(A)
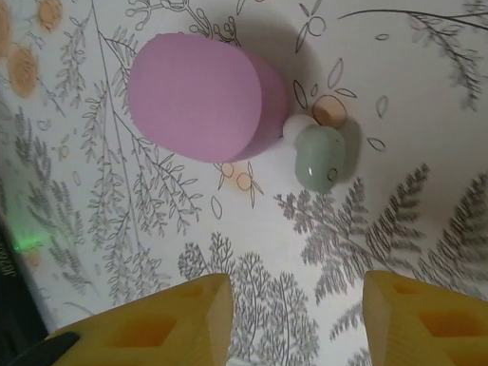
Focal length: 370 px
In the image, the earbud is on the right.
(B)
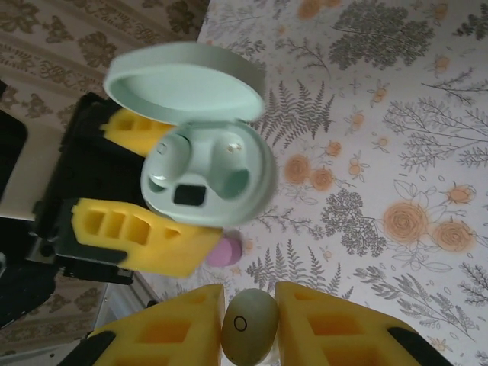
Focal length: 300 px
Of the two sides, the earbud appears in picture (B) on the left.
